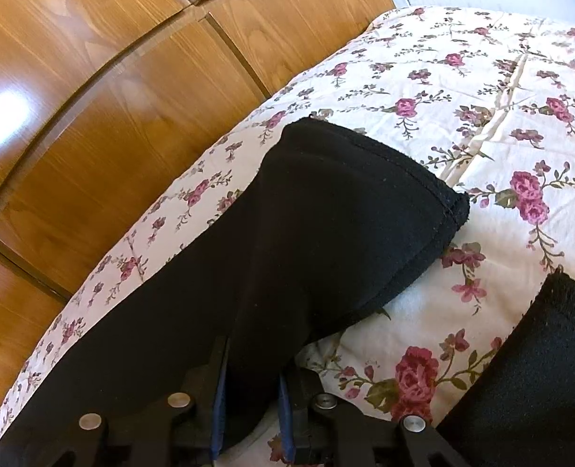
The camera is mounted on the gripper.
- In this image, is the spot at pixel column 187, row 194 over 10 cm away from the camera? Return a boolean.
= True
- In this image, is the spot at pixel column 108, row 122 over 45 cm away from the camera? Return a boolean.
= False
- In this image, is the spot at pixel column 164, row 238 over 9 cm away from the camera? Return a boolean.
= True
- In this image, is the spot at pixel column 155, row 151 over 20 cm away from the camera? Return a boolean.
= True
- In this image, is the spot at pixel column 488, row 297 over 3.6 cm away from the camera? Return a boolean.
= True
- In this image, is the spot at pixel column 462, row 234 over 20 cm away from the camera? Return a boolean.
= False
